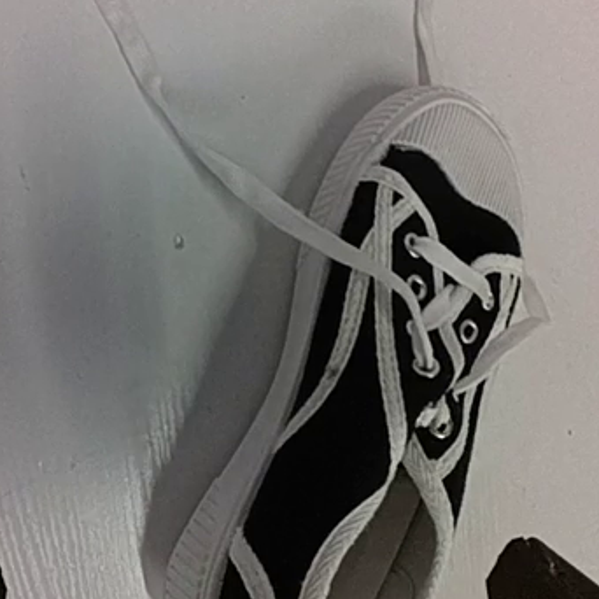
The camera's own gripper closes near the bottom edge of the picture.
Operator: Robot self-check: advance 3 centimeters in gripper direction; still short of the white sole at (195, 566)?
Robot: Yes
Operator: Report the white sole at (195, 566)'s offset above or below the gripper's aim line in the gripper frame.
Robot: The gripper should go 7.3 centimeters down.
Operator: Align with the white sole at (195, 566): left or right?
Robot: Should be left.
